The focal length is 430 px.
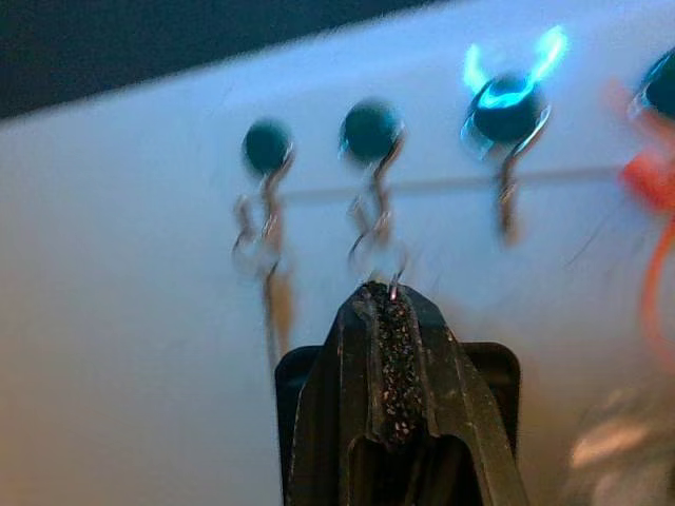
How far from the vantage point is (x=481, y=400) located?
72 millimetres

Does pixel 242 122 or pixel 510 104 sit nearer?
pixel 510 104

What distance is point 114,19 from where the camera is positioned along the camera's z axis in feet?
0.681

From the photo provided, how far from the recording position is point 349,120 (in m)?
0.148

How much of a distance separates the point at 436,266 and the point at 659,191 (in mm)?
64

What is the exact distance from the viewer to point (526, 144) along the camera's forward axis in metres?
0.121

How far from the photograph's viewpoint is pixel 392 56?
0.452ft

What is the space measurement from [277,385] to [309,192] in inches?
3.03

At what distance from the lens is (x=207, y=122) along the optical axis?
186mm

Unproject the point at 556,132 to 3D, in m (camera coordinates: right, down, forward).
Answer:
(0.060, -0.032, 0.117)

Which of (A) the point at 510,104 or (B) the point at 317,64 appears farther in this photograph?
(B) the point at 317,64

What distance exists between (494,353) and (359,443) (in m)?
0.052

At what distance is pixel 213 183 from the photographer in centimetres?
18.7

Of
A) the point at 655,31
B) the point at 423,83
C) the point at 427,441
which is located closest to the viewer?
the point at 427,441

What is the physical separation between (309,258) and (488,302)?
0.068 meters

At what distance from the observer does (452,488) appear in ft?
0.216

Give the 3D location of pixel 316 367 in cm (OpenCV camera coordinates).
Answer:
(-0.4, 2.2, 8.0)
